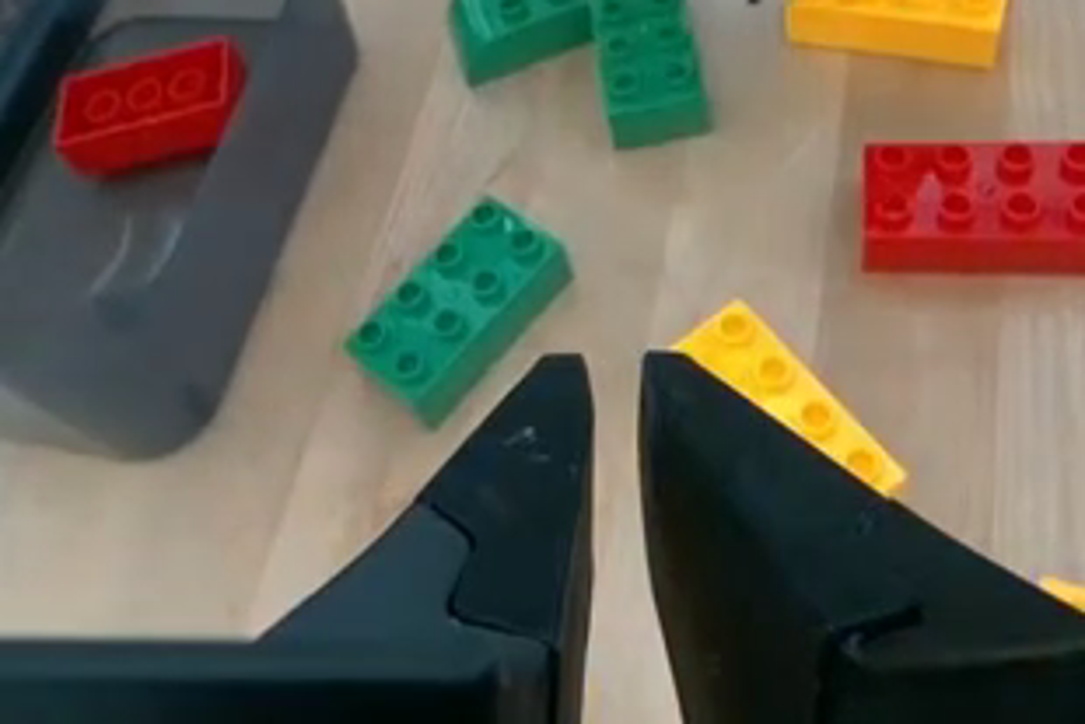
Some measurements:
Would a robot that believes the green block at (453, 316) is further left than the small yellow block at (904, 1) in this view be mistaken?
No

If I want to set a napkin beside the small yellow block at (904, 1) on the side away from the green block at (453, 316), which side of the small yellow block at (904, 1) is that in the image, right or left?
Right

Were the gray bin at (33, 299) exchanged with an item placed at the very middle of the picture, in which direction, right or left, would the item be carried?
Left

